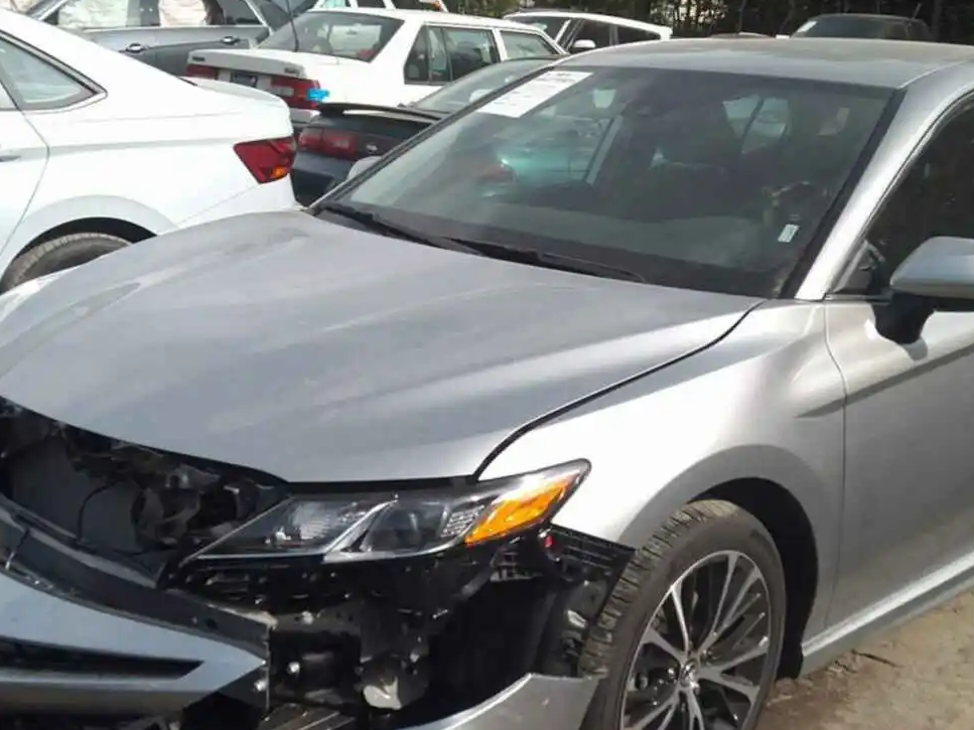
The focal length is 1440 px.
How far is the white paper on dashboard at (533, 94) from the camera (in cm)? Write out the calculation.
Edge pixels: (477, 110), (589, 75)
Actual size ≈ 34.7 cm
Size in the image = √((589 − 477)² + (110 − 75)²) = 117 px
Distance from the camera = focal length × actual size / size in the image = 1440 × 34.7 / 117 = 427.1 cm
